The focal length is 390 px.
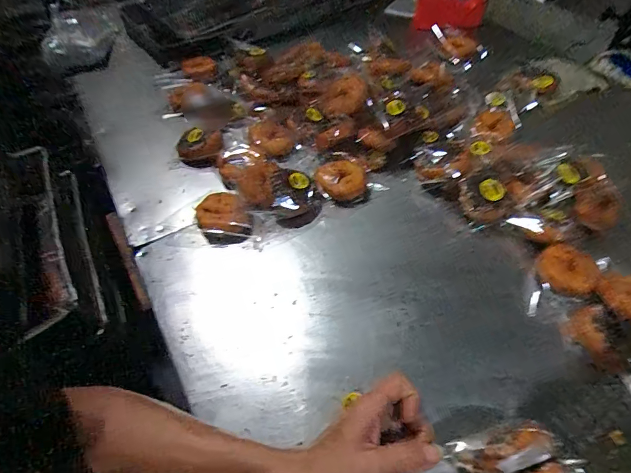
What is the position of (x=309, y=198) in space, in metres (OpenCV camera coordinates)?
(-0.011, -0.069, 0.705)

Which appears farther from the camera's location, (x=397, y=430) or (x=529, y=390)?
(x=529, y=390)

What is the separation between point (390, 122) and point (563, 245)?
0.384 m

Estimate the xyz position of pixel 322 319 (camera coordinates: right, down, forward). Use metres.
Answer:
(0.011, 0.128, 0.590)

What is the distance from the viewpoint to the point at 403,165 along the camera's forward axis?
0.785 meters

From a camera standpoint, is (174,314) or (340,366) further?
(174,314)

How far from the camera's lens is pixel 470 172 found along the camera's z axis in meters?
0.700

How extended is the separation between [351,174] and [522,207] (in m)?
0.308

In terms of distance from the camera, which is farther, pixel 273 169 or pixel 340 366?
pixel 273 169

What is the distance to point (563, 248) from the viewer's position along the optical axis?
2.044ft

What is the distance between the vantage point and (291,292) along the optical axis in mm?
618

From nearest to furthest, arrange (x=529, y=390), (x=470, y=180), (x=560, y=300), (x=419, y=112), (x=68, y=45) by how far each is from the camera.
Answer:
(x=529, y=390)
(x=560, y=300)
(x=470, y=180)
(x=419, y=112)
(x=68, y=45)

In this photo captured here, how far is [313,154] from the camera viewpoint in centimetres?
82.0

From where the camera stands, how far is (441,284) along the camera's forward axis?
63.4 cm

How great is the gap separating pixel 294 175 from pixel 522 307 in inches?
17.28

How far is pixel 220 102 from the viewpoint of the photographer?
103.4 cm

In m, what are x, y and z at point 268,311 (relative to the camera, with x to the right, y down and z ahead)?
(-0.074, 0.118, 0.603)

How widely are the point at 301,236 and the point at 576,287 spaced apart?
43.9 cm

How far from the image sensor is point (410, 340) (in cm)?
56.6

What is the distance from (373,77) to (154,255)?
627 mm

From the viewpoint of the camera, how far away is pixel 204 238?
69.3 cm

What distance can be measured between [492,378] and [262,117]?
2.216 ft

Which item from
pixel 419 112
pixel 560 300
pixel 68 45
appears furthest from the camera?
pixel 68 45
